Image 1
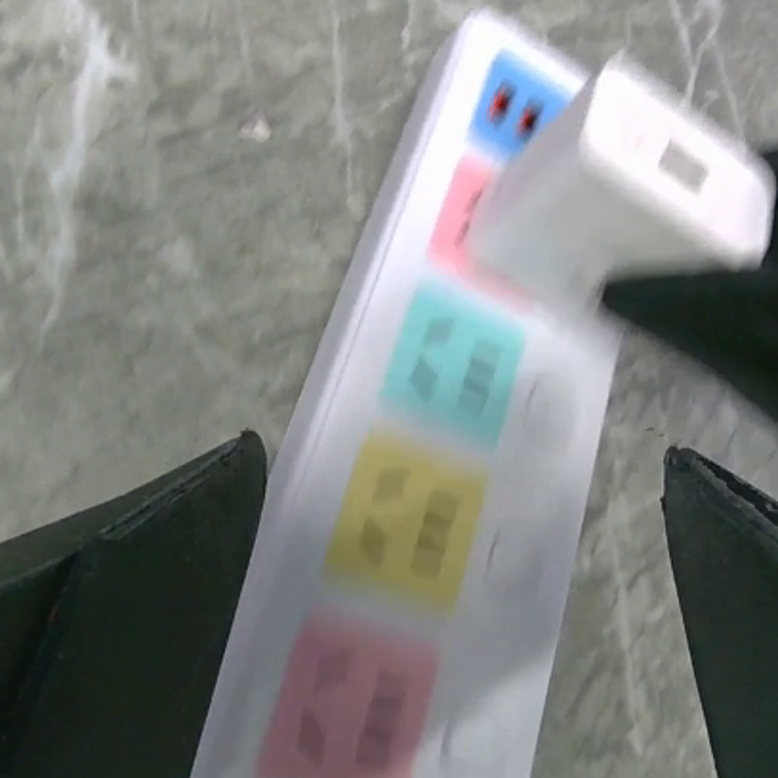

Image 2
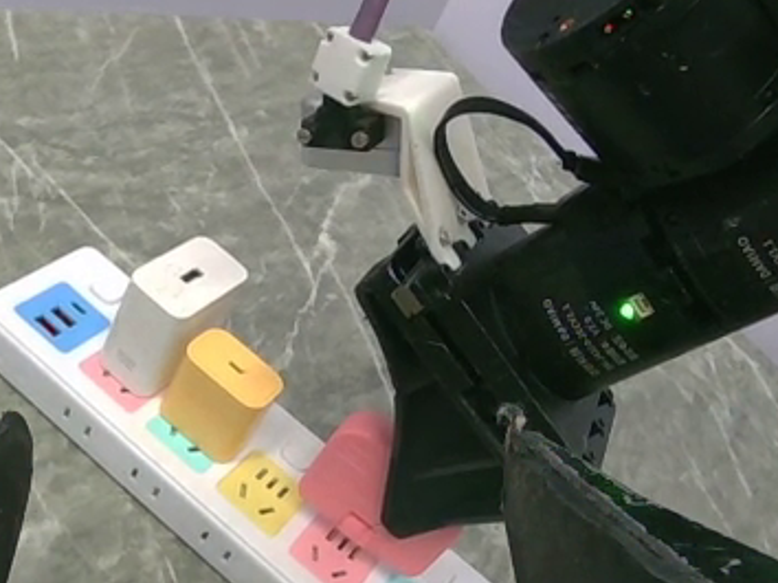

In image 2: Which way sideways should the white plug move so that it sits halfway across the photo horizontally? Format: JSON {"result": "right"}
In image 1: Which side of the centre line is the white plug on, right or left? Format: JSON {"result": "right"}
